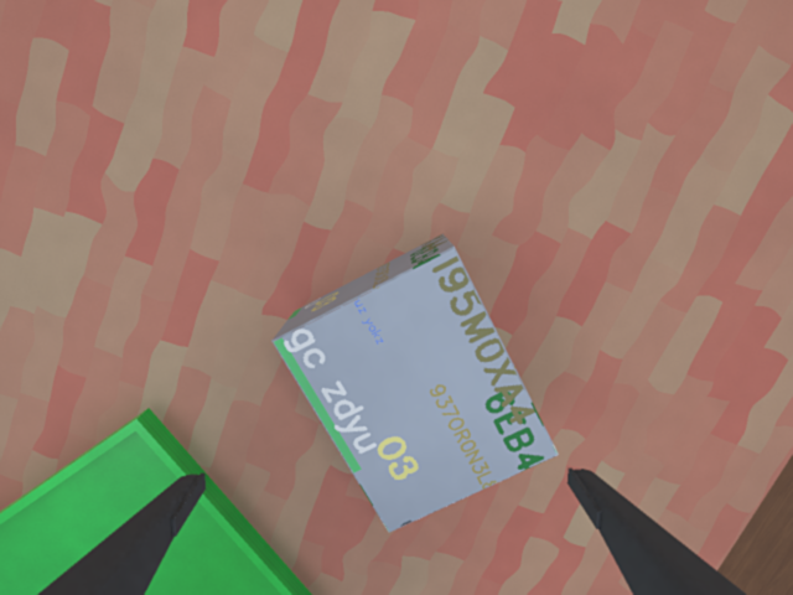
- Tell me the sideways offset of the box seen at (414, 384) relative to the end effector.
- Right by 12 millimetres.
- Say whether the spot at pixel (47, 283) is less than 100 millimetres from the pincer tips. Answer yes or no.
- No.
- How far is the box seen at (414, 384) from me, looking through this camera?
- 219 millimetres.
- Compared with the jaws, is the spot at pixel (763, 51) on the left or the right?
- Right.
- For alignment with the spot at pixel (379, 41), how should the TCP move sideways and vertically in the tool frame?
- Left by 3 millimetres / up by 142 millimetres.
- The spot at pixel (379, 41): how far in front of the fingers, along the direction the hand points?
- 136 millimetres.
